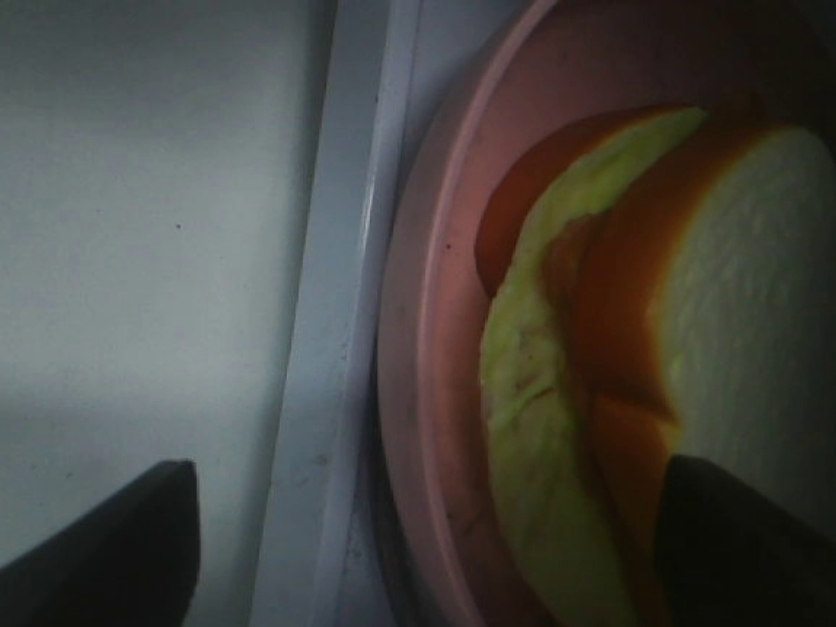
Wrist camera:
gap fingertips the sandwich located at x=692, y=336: 3 inches.
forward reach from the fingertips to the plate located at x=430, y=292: 1 inch.
